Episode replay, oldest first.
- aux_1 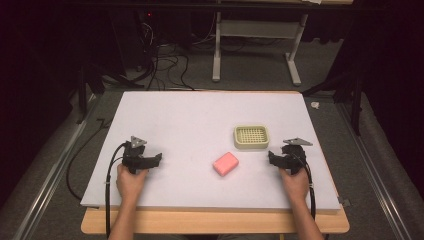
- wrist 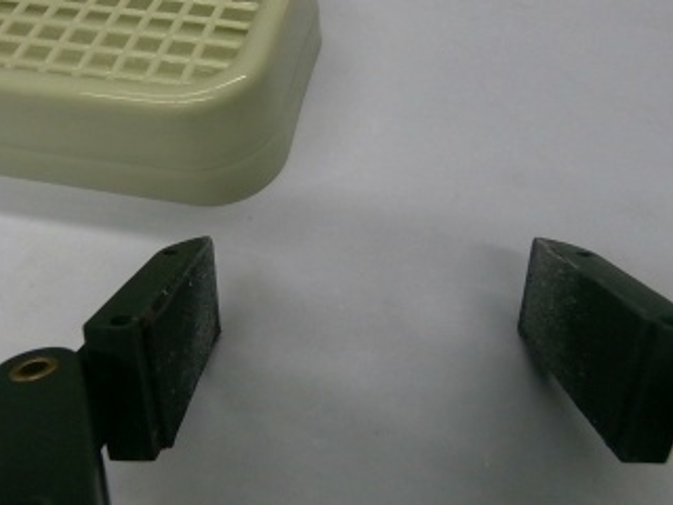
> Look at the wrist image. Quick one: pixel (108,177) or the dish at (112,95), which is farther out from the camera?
Pixel (108,177).
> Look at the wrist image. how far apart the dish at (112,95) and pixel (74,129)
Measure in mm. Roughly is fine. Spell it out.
Fifteen millimetres.
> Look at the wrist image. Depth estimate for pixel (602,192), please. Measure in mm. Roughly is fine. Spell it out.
One hundred twenty-four millimetres.
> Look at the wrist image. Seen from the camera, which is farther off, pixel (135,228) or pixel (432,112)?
Pixel (432,112).
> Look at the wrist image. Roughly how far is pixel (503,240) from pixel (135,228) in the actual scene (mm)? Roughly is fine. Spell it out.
Ninety-four millimetres.
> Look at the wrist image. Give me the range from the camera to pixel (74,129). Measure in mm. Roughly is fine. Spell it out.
One hundred two millimetres.
